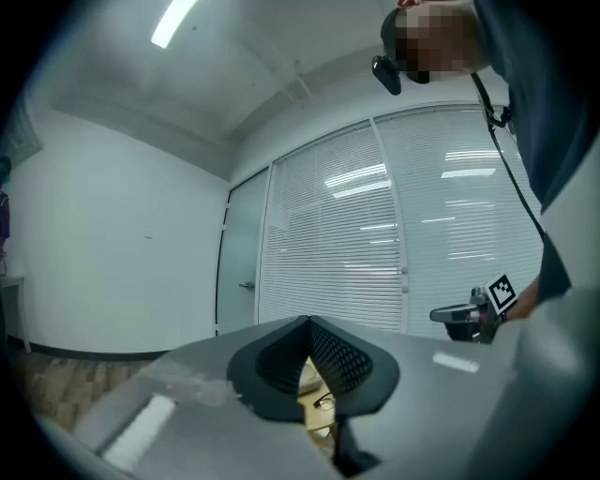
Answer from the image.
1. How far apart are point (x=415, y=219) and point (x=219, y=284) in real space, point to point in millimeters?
around 2031 millimeters
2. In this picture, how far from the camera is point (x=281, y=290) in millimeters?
around 1044 millimeters
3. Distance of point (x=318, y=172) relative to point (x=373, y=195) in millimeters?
around 500 millimeters
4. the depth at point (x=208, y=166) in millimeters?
around 1686 millimeters
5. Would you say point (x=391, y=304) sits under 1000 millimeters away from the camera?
yes
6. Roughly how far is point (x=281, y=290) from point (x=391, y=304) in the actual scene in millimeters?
around 747 millimeters
